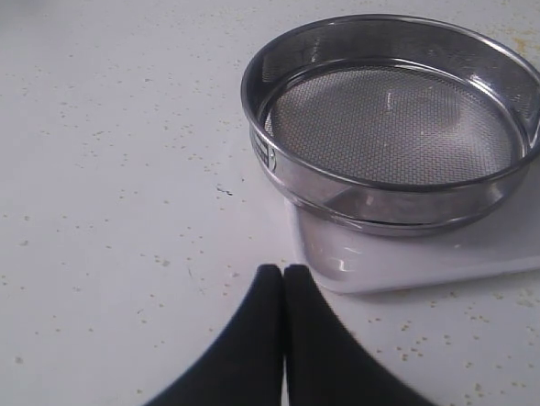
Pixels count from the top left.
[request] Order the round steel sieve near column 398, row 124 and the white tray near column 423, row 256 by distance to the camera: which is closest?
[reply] white tray
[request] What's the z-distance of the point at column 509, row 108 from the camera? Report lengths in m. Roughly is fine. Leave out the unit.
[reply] 0.33
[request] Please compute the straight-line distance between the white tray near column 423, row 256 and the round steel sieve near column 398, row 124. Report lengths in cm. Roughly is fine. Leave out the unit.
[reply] 12
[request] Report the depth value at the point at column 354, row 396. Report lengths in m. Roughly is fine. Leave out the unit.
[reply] 0.07
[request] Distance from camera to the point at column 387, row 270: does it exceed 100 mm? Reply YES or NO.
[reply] YES
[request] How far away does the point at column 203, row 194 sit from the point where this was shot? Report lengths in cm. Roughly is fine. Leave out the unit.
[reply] 33
